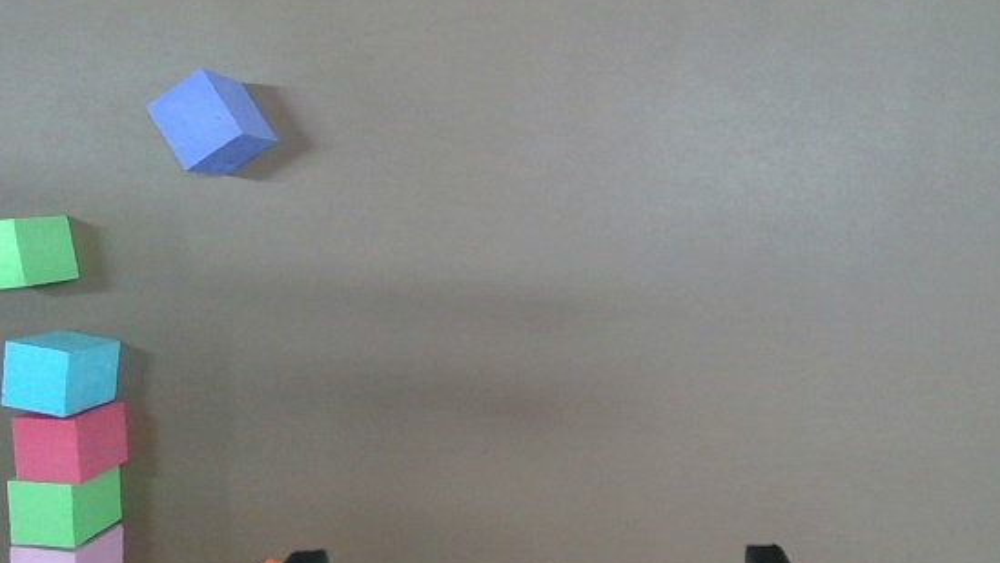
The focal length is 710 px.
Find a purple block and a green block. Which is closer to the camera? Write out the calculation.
Purple block: pixel (208, 115), depth ≈ 57.1 cm
Green block: pixel (50, 514), depth ≈ 63.0 cm
Compare the depths: 57.1 < 63.0
Closer to the camera: purple block
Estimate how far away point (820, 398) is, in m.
0.63
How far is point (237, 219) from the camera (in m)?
0.65
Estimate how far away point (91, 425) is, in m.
0.64
